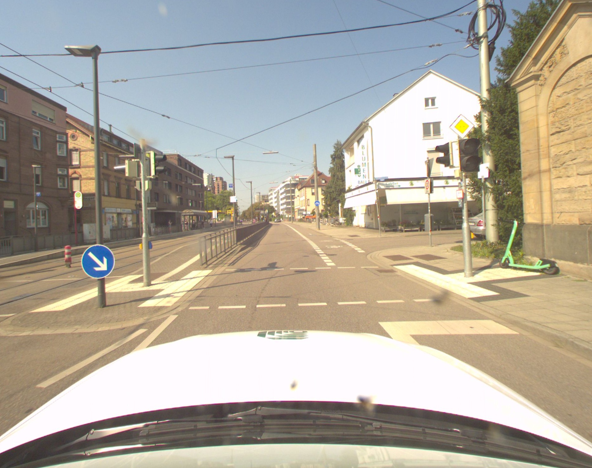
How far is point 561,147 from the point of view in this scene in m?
6.56

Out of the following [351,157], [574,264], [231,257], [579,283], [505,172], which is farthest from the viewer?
[351,157]

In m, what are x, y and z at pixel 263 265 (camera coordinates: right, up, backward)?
(-1.08, -0.98, -9.81)

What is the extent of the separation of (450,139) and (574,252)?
24.0 metres

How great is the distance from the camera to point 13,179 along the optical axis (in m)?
25.2

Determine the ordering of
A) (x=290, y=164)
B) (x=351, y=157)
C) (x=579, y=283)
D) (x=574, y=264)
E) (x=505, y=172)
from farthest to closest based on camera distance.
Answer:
(x=351, y=157) > (x=290, y=164) > (x=505, y=172) > (x=574, y=264) > (x=579, y=283)

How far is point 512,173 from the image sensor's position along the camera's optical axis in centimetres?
917

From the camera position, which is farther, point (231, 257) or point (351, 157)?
point (351, 157)

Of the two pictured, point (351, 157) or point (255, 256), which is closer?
point (255, 256)

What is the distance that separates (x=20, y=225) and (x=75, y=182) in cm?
1353

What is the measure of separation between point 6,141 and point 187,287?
98.3 ft

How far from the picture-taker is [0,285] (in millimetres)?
8183

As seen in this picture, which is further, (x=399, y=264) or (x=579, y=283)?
(x=399, y=264)

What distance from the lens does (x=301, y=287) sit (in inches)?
261

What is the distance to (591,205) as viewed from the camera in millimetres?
6071

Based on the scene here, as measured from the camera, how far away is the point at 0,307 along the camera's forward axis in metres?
5.94

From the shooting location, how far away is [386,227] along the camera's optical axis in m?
22.7

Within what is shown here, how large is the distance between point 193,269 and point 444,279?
6.73 metres

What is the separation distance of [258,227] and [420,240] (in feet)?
60.7

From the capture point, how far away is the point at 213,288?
21.8 ft

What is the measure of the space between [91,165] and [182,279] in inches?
1540

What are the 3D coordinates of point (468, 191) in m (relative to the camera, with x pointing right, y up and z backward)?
(5.98, 1.50, -11.05)

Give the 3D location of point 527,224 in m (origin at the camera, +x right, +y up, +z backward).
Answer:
(5.34, 0.24, -7.46)
